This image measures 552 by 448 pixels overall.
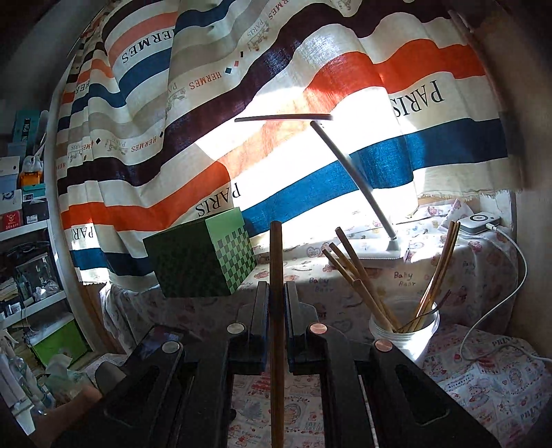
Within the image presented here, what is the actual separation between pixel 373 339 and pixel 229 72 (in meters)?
0.624

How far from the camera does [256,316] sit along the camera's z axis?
87 millimetres

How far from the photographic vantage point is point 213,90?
36.9cm

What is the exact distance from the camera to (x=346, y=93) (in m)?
0.238

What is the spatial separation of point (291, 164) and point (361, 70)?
22.4 centimetres

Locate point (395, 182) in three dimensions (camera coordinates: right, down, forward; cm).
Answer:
(15.9, -6.6, 24.4)

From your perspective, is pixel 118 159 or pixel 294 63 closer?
pixel 294 63

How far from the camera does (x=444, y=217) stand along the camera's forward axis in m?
0.329

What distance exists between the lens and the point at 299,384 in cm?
26.1

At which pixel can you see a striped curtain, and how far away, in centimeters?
(311, 103), 31.9 centimeters

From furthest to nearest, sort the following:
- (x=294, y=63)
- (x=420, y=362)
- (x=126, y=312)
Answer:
(x=126, y=312) > (x=294, y=63) > (x=420, y=362)

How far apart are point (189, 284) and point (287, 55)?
45.6cm

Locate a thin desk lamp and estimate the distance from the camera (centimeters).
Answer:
[360,182], 28.5 centimeters

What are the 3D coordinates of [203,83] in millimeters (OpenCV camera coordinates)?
(-153, -314, 346)

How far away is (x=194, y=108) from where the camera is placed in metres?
0.352

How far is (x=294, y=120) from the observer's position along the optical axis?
1.054 ft

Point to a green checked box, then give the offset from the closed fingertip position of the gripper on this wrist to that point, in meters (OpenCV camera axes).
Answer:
(204, 255), offset (-0.117, 0.001, 0.198)

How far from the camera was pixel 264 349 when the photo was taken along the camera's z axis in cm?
7.1

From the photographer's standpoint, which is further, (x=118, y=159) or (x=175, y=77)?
(x=118, y=159)

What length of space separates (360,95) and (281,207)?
262mm
